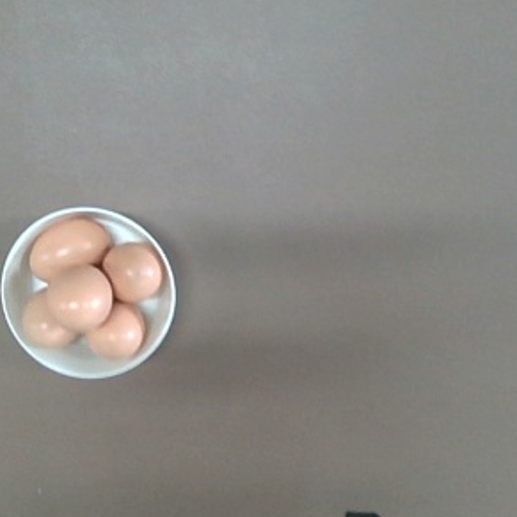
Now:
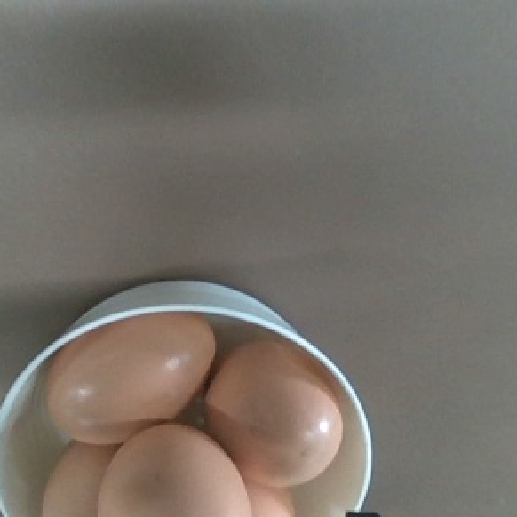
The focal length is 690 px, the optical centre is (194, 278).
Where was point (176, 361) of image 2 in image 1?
[90, 245]
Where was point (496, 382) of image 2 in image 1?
[258, 283]
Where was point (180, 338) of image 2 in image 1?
[90, 231]
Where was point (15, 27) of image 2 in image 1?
[32, 100]
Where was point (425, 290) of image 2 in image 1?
[217, 230]
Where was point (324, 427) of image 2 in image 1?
[151, 272]
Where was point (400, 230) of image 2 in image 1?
[203, 199]
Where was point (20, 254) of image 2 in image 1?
[25, 202]
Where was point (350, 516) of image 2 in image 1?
on the gripper
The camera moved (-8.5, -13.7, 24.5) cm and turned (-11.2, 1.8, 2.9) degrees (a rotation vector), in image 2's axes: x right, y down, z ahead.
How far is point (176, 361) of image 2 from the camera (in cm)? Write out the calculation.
Match in image 1: (90, 245)
Lens distortion: small
With the camera's turn undone = (90, 245) rotated by (11.2, -1.8, -2.9) degrees = (59, 112)
Disparity in y = 112 − 361 = -249 px
Pixels from centre = 112 − 278 = -166 px
Depth = (focal length × move down − pixels from centre × move ahead) ÷ disparity = (690 × (-13.7) − (-166) × 24.5) ÷ (-249) = (-9453 − (-4067)) ÷ (-249) = -5386 ÷ (-249) = 21.6 cm
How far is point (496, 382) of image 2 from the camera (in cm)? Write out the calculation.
Match in image 1: (258, 283)
Lens distortion: small
With the camera's turn undone = (258, 283) rotated by (11.2, -1.8, -2.9) degrees = (234, 144)
Disparity in x = 234 − 496 = -262 px
Pixels from centre = 234 − 194 = 40 px
Depth = (focal length × move right − pixels from centre × move ahead) ÷ disparity = (690 × (-8.5) − 40 × 24.5) ÷ (-262) = (-5865 − 980) ÷ (-262) = -6845 ÷ (-262) = 26.1 cm
